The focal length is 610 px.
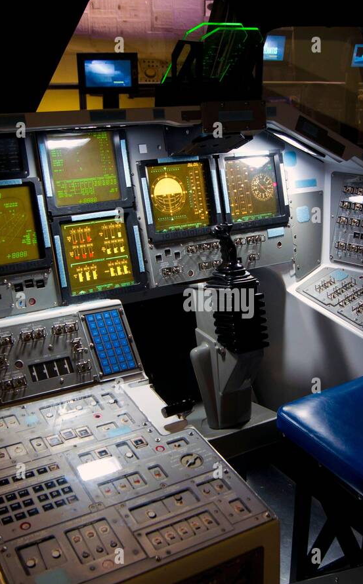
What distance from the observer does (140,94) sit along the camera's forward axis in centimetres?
424

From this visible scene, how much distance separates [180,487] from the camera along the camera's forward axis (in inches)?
67.9

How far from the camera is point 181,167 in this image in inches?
117

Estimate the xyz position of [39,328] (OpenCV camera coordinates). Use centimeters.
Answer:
(-55, 14, 239)

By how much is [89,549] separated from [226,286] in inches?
60.1

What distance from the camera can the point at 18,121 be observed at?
85.4 inches

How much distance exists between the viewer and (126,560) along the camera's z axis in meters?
1.46

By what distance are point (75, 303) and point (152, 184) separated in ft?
2.25

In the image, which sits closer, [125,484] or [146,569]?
[146,569]

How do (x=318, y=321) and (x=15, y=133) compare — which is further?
(x=318, y=321)

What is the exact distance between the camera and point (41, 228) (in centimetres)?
259

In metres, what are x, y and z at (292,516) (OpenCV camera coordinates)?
(0.52, 1.06, 2.78)

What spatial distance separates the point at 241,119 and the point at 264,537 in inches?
68.0

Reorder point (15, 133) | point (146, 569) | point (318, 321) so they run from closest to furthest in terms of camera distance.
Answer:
point (146, 569) < point (15, 133) < point (318, 321)

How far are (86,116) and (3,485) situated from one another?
1.34 metres

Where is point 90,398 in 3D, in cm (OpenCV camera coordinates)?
(-33, 39, 221)

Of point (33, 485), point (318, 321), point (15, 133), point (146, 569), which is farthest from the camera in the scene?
point (318, 321)

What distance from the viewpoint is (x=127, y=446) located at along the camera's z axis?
1915 mm

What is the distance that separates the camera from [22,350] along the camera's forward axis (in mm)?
2324

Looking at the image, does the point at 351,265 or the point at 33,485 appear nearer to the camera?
the point at 33,485

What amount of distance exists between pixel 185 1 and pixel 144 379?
3843 mm

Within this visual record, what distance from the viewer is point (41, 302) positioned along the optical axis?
8.42ft

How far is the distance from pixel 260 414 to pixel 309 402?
102cm
